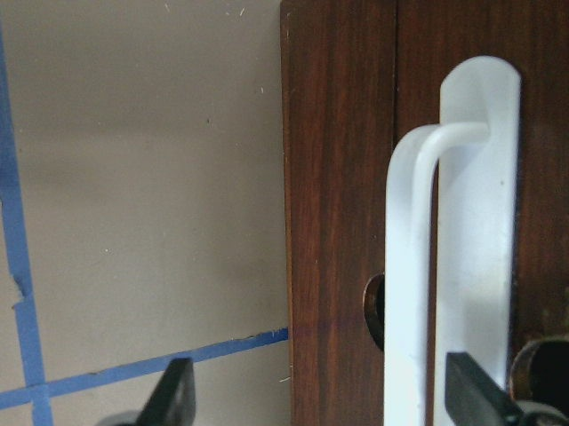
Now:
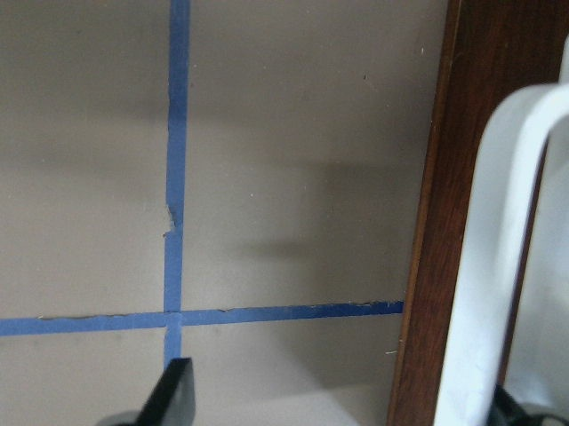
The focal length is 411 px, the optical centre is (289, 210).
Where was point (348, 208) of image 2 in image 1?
[214, 247]
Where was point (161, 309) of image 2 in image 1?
[22, 384]
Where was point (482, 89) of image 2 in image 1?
[312, 123]
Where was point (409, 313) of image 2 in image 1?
[292, 339]
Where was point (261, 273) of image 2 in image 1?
[131, 327]
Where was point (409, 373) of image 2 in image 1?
[300, 398]
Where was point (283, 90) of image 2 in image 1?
[123, 143]
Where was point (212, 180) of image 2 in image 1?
[60, 242]
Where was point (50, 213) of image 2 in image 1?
out of view
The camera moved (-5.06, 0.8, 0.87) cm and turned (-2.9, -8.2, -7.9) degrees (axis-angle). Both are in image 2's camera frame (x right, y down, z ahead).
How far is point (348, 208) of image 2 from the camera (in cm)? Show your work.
Match in image 1: (214, 247)
Lens distortion: small
With the camera's turn undone = (214, 247) rotated by (2.9, 8.2, 7.9) degrees = (271, 219)
Parallax in x = 271 - 348 = -77 px
Pixels from centre = 271 - 289 = -18 px
Depth = (focal length × move right - pixels from centre × move ahead) / parallax = (411 × (-5.06) - (-18) × 0.87) / (-77) = (-2079.66 - (-15.66)) / (-77) = -2064 / (-77) = 26.8 cm
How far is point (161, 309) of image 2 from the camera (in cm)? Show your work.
Match in image 1: (22, 384)
Lens distortion: small
With the camera's turn undone = (22, 384) rotated by (2.9, 8.2, 7.9) degrees = (85, 317)
Parallax in x = 85 - 161 = -76 px
Pixels from centre = 85 - 289 = -204 px
Depth = (focal length × move right - pixels from centre × move ahead) / parallax = (411 × (-5.06) - (-204) × 0.87) / (-76) = (-2079.66 - (-177.48)) / (-76) = -1902.18 / (-76) = 25.0 cm
